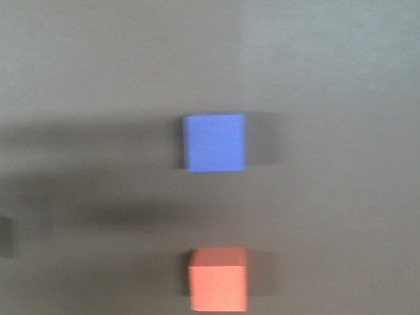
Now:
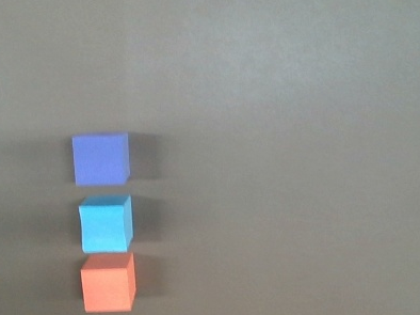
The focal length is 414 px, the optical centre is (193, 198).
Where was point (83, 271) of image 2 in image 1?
[193, 268]
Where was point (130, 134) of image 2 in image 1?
[247, 113]
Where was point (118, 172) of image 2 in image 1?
[234, 156]
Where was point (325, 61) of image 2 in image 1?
out of view
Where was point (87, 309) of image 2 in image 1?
[197, 307]
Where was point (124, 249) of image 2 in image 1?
[236, 243]
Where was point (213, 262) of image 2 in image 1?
[336, 259]
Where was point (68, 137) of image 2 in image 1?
[176, 118]
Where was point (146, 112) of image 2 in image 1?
[265, 87]
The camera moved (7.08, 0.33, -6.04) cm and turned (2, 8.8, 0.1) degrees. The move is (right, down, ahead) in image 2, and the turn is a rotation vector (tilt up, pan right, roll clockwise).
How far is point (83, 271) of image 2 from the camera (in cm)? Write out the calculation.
Same point in image 1: (193, 268)
Lens distortion: small
Without the rotation = (193, 268) rotated by (-2, -8.8, -0.1) degrees = (129, 284)
Disparity in x = 129 - 83 = 46 px
Pixels from centre = 129 - 193 = -64 px
Depth = (focal length · move right - pixels from centre · move ahead) / disparity = (414 · 7.08 - (-64) · (-6.04)) / 46 = (2931.12 - 386.56) / 46 = 2544.56 / 46 = 55.3 cm
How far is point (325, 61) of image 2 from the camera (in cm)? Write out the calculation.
Same point in image 1: out of view, so can't triangulate
Depth by eye ≈ 53.0 cm
